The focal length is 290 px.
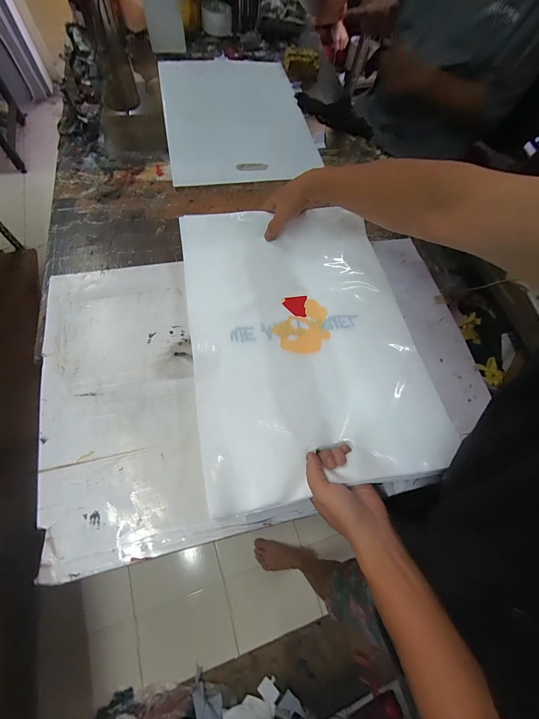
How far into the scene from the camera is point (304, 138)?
77.3 cm

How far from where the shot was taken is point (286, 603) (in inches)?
39.48

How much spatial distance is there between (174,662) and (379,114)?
5.901 ft

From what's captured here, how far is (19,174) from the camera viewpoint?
156.5 centimetres

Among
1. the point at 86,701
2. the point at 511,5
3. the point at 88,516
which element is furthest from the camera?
the point at 86,701

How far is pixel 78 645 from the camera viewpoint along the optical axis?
90.7 centimetres

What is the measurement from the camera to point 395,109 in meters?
0.813

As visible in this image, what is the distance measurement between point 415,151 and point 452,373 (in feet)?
2.597

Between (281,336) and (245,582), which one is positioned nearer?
(281,336)

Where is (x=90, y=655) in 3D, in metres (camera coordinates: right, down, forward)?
(-0.561, 0.927, 0.903)

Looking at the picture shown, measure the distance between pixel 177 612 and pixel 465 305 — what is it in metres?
1.660

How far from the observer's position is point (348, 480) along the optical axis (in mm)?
368

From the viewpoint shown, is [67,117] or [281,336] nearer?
[281,336]

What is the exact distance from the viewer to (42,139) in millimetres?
1698

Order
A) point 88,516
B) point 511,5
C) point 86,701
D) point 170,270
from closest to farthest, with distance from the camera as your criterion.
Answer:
point 88,516 < point 170,270 < point 511,5 < point 86,701

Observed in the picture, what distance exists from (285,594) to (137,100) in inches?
69.23

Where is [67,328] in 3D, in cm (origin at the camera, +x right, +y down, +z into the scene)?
(-32.5, -5.1, 46.5)

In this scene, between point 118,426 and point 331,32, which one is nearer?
point 118,426

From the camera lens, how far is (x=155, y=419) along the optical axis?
1.398ft

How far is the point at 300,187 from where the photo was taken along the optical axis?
45.7 cm

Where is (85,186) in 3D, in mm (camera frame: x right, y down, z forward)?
(-381, -359, 598)

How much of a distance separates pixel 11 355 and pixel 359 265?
1.478 meters

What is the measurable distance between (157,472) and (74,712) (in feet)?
3.532
